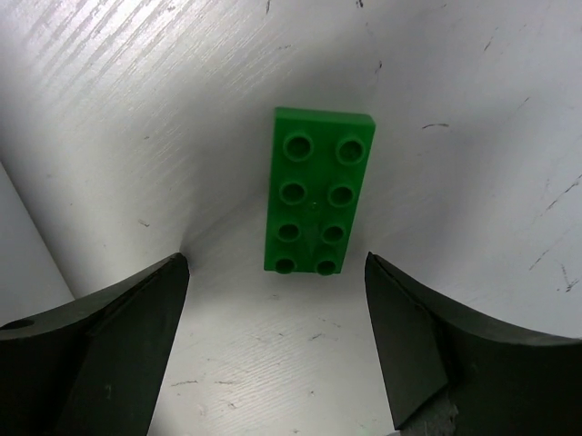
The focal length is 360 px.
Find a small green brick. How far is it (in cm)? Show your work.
Position in the image: (320, 147)
Opposite edges: (270, 189), (358, 196)
Apparent size = sqrt((358 - 270)^2 + (196 - 189)^2) = 88 px
Physical size ≈ 2.9 cm
Depth = focal length * physical size / apparent size = 360 * 2.9 / 88 = 11.9 cm
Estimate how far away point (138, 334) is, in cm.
10.2
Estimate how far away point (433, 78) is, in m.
0.110
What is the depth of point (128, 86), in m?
0.107
